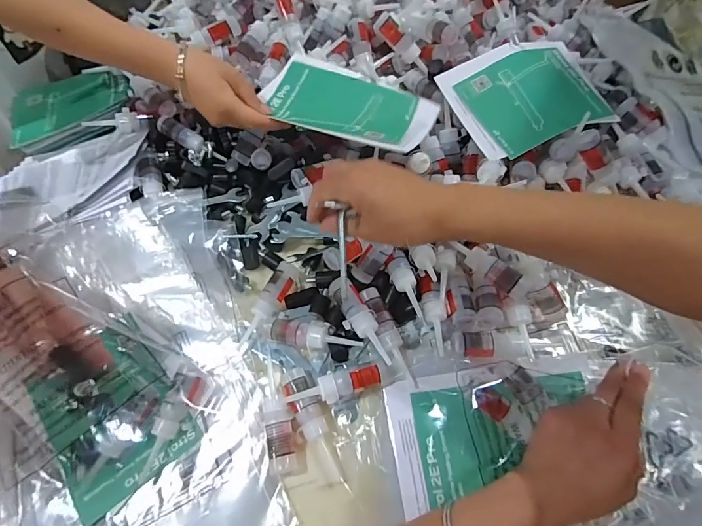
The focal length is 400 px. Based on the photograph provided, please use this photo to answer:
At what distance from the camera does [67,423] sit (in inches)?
14.84

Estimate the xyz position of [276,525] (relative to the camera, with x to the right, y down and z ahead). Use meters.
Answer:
(-0.068, 0.239, 0.368)

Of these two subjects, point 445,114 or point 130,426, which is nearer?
point 130,426

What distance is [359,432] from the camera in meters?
0.40

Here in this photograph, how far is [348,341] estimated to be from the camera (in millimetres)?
424

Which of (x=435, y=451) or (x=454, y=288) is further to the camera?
(x=454, y=288)

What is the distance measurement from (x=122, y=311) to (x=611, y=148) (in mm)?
620

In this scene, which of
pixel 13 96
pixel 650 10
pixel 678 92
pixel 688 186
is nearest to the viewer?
pixel 688 186

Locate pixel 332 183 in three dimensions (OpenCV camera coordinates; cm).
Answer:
(-1.5, -6.7, 33.9)

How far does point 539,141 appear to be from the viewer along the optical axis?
0.47 meters

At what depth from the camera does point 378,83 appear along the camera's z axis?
0.52 metres

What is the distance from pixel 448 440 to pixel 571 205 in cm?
24.3

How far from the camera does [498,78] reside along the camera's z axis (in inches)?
19.50

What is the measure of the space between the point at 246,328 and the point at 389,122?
0.974ft

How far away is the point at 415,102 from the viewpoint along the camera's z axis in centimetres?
51.3

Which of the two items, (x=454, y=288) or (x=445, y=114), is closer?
(x=454, y=288)

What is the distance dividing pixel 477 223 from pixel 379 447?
0.781ft

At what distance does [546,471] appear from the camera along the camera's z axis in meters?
0.34

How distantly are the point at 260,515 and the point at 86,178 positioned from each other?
494 millimetres

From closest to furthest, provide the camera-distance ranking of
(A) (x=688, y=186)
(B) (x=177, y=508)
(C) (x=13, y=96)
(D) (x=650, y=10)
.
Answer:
(B) (x=177, y=508) < (A) (x=688, y=186) < (C) (x=13, y=96) < (D) (x=650, y=10)

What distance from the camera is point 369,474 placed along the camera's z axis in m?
0.39

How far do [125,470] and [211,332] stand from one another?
0.15 m

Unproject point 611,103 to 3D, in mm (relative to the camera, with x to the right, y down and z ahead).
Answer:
(347, -212, 537)
